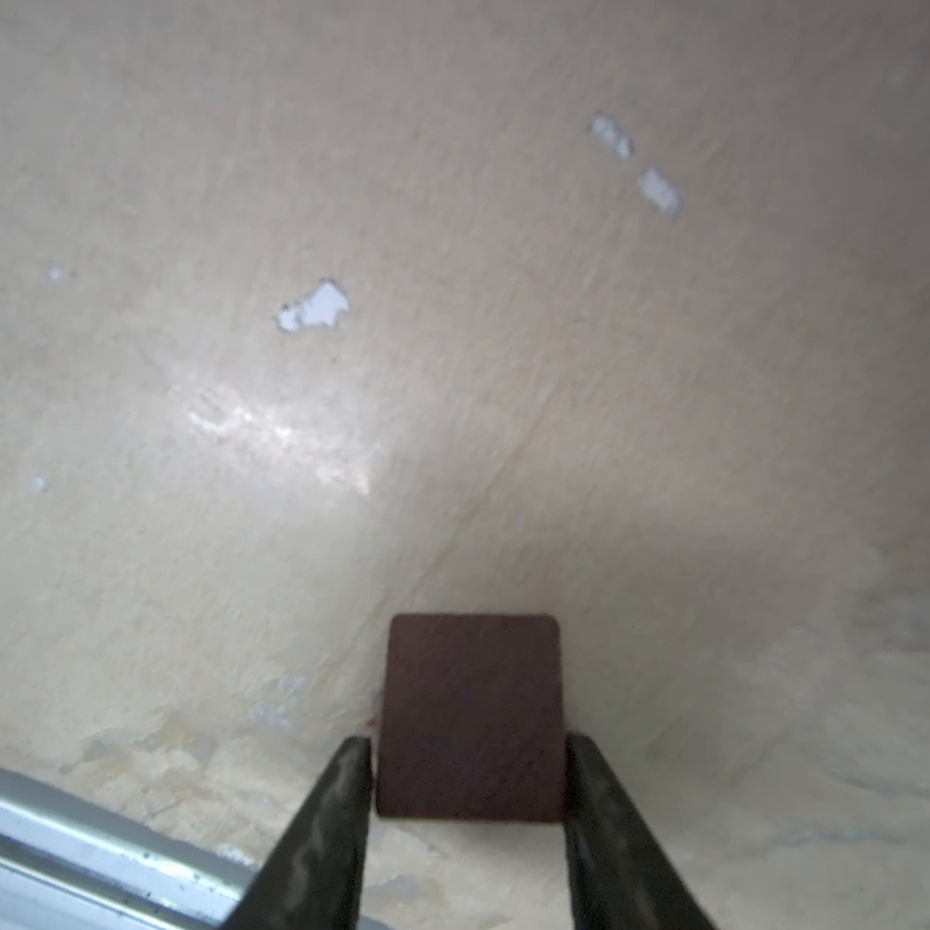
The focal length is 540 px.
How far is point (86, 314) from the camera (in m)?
0.09
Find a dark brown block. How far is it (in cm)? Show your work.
Pixel: (473, 729)
Opposite edges: (382, 714), (563, 719)
Size in the image = √((563 - 382)² + (719 - 714)²) = 181 px
Physical size ≈ 3.0 cm
Distance = focal length · physical size / size in the image = 540 · 3.0 / 181 = 9.0 cm
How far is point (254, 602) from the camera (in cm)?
9.7
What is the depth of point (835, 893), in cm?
10.5
